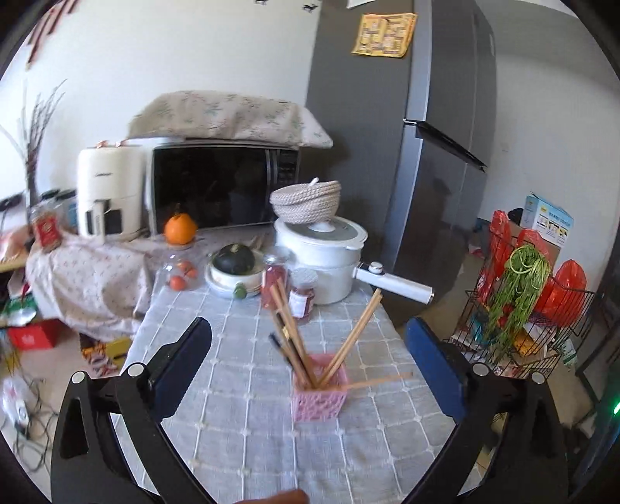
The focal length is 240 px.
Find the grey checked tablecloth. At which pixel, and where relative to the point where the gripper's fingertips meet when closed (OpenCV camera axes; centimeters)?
(240, 387), offset (-12.2, 20.1, 23.2)

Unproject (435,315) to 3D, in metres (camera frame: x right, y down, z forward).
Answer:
(0.684, 0.337, 1.140)

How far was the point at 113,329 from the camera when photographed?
1.817ft

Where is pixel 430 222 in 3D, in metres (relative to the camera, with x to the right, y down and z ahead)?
(0.424, -0.110, 0.758)

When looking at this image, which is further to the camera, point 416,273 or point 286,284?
point 416,273

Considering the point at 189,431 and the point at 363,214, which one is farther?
the point at 363,214

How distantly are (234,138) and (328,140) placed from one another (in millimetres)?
287

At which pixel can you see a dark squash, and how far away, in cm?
(234, 263), 57.7 cm

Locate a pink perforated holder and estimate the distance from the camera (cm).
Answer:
(319, 395), 28.1 cm

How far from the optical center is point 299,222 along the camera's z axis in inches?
22.57

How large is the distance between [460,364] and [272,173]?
0.717m

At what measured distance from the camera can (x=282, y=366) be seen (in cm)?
42.2

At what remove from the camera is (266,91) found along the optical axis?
0.850 m

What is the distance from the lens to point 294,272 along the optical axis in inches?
20.44

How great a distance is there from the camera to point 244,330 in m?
0.495

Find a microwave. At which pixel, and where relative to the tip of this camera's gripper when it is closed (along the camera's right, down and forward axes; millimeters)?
(224, 189), offset (-246, -220, 516)

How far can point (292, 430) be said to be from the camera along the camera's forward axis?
30.1 centimetres

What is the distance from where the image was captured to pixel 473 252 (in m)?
2.206

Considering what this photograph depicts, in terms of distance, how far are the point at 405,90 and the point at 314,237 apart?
1.736 feet

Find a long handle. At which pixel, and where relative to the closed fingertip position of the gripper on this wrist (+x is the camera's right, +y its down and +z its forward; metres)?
[402, 287], offset (0.228, 0.050, 0.425)

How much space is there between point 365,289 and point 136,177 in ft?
2.565

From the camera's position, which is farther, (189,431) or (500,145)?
(500,145)
